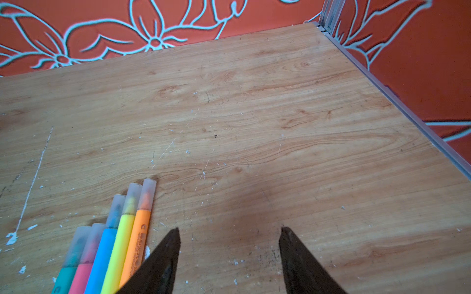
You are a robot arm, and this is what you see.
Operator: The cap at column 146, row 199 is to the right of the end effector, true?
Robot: no
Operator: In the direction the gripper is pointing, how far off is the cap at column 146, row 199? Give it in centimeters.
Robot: 8.7
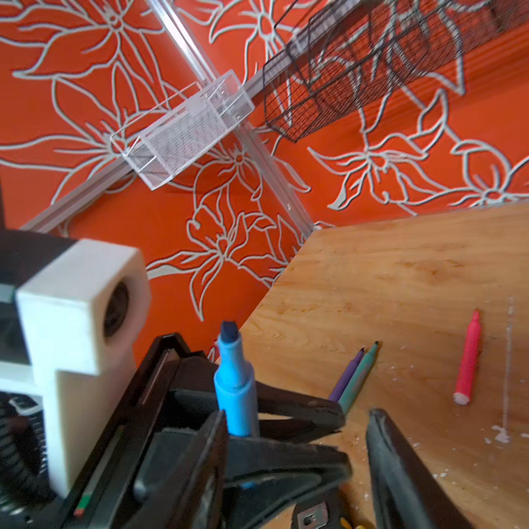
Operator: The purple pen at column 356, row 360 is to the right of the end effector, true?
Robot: yes
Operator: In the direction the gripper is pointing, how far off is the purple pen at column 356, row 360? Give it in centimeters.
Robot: 26.6
